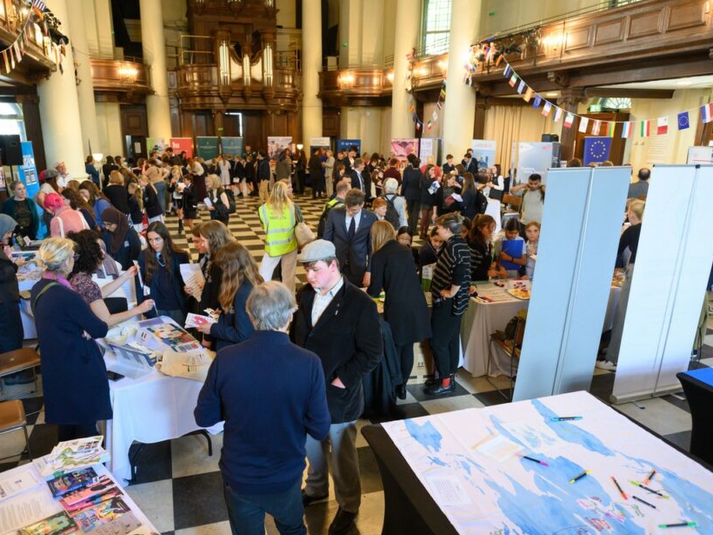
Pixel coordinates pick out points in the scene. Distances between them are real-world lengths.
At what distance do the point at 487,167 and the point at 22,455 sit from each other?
10.0 meters

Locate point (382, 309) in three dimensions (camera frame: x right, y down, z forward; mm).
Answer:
(208, 346, 4235)

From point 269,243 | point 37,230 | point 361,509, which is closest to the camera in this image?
point 361,509

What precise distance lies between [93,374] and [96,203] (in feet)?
14.0

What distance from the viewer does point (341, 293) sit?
2531mm

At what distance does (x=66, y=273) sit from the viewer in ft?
8.34

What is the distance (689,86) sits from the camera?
42.4 feet

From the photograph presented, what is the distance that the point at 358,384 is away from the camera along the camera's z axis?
2646 mm

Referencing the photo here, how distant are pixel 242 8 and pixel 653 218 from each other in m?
17.2

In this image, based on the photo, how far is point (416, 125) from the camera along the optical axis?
1653cm

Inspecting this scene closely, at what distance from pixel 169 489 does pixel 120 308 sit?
60.1 inches

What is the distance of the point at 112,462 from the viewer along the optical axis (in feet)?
9.49

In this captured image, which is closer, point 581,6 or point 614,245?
point 614,245

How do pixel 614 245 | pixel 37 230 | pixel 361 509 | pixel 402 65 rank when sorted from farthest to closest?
pixel 402 65
pixel 37 230
pixel 614 245
pixel 361 509

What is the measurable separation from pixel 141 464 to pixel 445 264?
2.54 meters

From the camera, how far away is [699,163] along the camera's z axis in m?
3.81

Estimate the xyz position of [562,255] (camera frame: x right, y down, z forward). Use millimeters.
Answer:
(1328, -77, 3393)

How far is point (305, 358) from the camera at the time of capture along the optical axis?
1827mm

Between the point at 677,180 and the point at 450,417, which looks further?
the point at 677,180

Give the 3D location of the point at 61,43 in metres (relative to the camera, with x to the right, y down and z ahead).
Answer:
(-5.80, -4.40, 9.81)

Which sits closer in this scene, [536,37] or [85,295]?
[85,295]

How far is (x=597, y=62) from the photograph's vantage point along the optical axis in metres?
9.33

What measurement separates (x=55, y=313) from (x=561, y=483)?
2.45 metres
